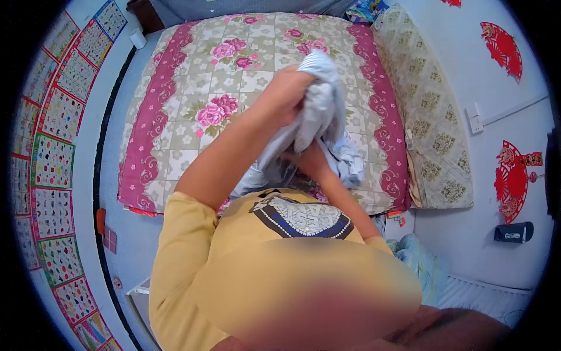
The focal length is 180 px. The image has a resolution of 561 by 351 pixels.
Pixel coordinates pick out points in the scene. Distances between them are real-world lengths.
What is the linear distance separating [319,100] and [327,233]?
21.2cm

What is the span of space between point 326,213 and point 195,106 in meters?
1.070

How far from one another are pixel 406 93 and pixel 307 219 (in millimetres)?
1317

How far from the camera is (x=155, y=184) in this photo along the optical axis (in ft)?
3.006

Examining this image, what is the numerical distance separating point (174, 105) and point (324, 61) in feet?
3.755

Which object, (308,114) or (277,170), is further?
(277,170)

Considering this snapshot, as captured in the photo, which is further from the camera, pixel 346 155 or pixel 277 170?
pixel 346 155

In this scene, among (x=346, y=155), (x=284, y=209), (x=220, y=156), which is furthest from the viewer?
(x=346, y=155)

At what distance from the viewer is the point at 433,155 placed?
85.4 centimetres

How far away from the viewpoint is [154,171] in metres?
0.938

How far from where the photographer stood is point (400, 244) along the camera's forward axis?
0.853m

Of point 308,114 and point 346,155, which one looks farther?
point 346,155

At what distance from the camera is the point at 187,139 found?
981 mm

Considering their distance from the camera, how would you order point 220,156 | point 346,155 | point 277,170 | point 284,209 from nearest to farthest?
1. point 220,156
2. point 284,209
3. point 277,170
4. point 346,155

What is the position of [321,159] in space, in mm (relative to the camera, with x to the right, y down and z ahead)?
(101, -32, 463)

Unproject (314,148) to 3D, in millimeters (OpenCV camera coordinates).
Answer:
(83, -62, 466)

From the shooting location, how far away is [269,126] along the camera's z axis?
246 millimetres

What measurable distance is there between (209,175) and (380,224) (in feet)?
3.896

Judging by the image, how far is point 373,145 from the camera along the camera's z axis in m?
1.115

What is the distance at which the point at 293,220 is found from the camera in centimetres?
28.9

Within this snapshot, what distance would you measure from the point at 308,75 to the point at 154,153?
3.715ft

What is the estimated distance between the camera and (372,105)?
1.161 meters

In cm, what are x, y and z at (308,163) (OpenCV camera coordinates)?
(6.7, -2.3, 47.6)
